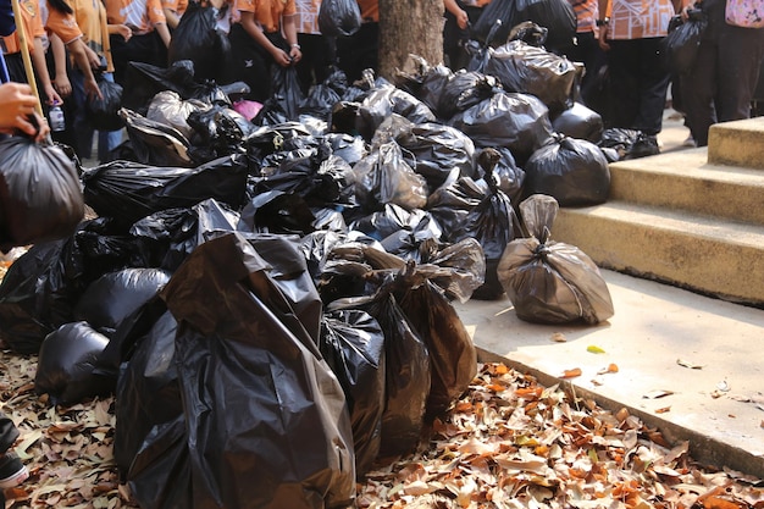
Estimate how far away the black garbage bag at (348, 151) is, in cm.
479.3
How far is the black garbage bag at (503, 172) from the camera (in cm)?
463.3
